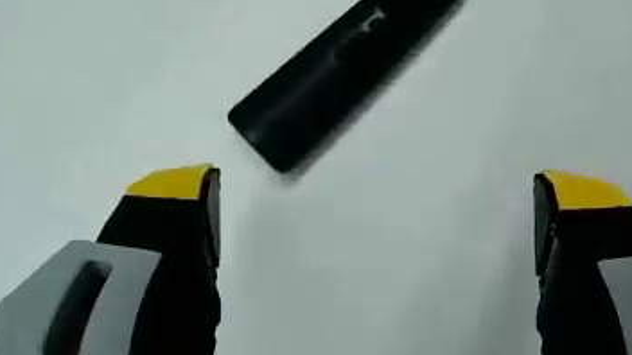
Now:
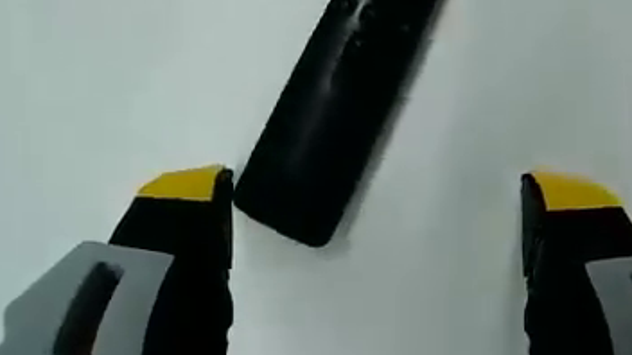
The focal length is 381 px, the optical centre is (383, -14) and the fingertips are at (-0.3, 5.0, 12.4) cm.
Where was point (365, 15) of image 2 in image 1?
[373, 24]
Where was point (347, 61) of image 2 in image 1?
[351, 47]
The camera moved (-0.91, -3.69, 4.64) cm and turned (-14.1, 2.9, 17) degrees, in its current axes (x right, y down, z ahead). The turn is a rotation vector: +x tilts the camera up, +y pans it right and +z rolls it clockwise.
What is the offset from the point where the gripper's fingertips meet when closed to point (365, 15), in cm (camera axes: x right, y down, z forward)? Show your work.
In image 1: (373, 24)
Lens distortion: small
Corrected for the turn = (373, 24) rotated by (14.1, -2.9, -17) degrees = (351, -65)
Disparity in y = -65 - 15 = -80 px
Pixels from centre = -65 - (-14) = -51 px
Depth = (focal length × move down - pixels from centre × move ahead) / disparity = (381 × (-3.69) - (-51) × 4.64) / (-80) = (-1405.89 - (-236.64)) / (-80) = -1169.25 / (-80) = 14.6 cm
Right of the camera = (x - centre x) × depth / focal length = (365 - 383) × 14.6 / 381 = -0.7 cm
Down from the camera = (y - centre y) × depth / focal length = (15 - (-14)) × 14.6 / 381 = 1.1 cm
From the fingertips = (right, down, depth) - fingertips = (-0.7, 1.1, 14.6) - (-0.3, 5.0, 12.4) = (-0.4, -3.9, 2.2) cm
If I closed now, would that point be between the fingertips? no
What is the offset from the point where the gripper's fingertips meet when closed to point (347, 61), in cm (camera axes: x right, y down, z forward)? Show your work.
In image 1: (351, 47)
Lens distortion: small
Corrected for the turn = (351, 47) rotated by (14.1, -2.9, -17) degrees = (337, -36)
Disparity in y = -36 - 61 = -97 px
Pixels from centre = -36 - (-14) = -22 px
Depth = (focal length × move down - pixels from centre × move ahead) / disparity = (381 × (-3.69) - (-22) × 4.64) / (-97) = (-1405.89 - (-102.08)) / (-97) = -1303.81 / (-97) = 13.4 cm
Right of the camera = (x - centre x) × depth / focal length = (347 - 383) × 13.4 / 381 = -1.3 cm
Down from the camera = (y - centre y) × depth / focal length = (61 - (-14)) × 13.4 / 381 = 2.6 cm
From the fingertips = (right, down, depth) - fingertips = (-1.3, 2.6, 13.4) - (-0.3, 5.0, 12.4) = (-1.0, -2.4, 1.0) cm
If I closed now, would that point be between the fingertips? no
